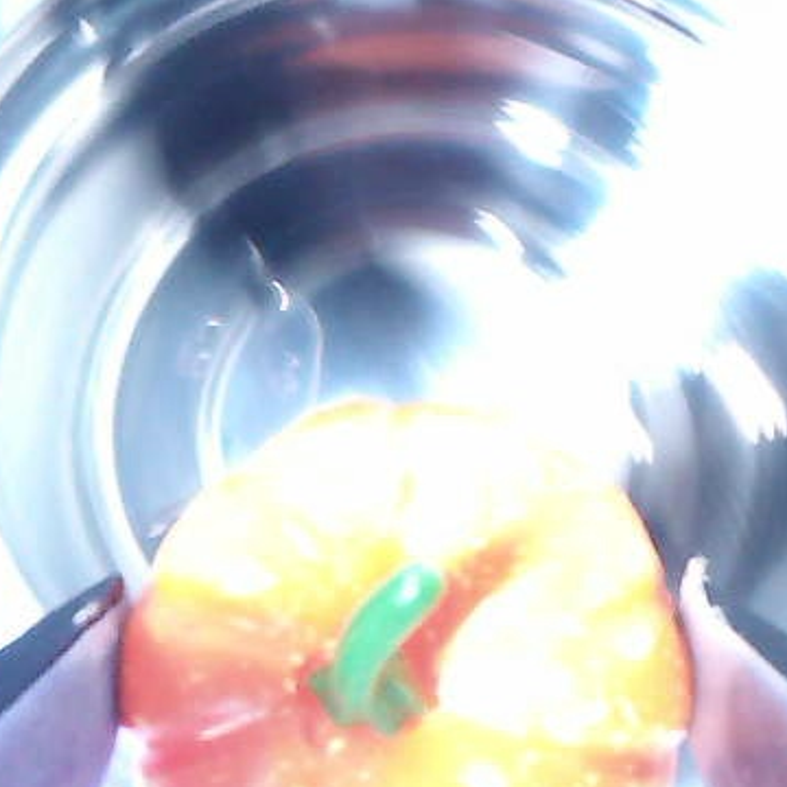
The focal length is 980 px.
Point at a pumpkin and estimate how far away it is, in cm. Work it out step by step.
Pixel: (409, 711)
Edges: (121, 670), (689, 670)
Apparent span = 689 - 121 = 568 px
Actual span ≈ 6.9 cm
Distance = focal length * actual span / apparent span = 980 * 6.9 / 568 = 11.9 cm
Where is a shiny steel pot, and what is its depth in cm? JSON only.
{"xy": [346, 263], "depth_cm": 31.8}
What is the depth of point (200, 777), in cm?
11.5
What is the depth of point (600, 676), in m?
0.116
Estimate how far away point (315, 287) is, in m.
0.316
